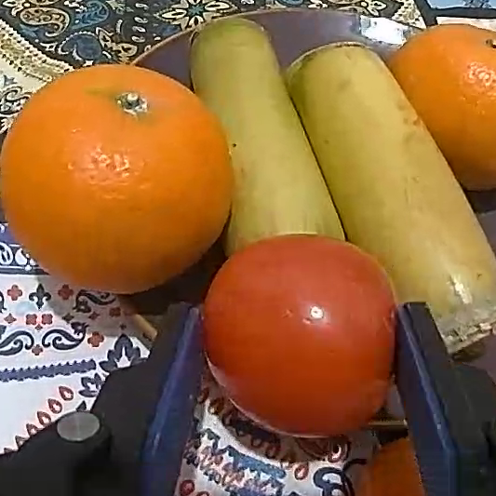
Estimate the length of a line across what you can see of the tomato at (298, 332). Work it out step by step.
Actual span ≈ 4.3 cm
Edge pixels: (294, 437), (303, 233)
Span in pixels = √((303 − 294)² + (437 − 233)²) = 204 px
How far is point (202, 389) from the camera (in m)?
0.15
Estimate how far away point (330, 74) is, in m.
0.18
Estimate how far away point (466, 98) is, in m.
0.19
